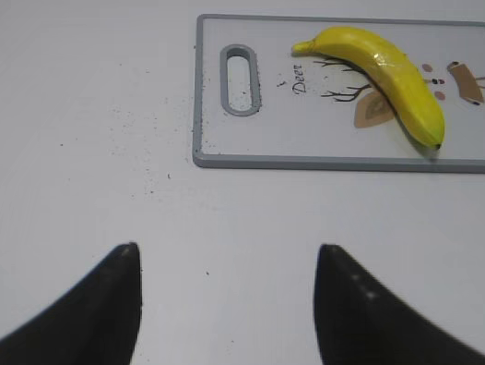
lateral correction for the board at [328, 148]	right
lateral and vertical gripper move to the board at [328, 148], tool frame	right by 9.7 centimetres / down by 6.8 centimetres
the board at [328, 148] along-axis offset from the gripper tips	30.0 centimetres
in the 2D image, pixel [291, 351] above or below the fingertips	below
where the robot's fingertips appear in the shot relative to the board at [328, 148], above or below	below
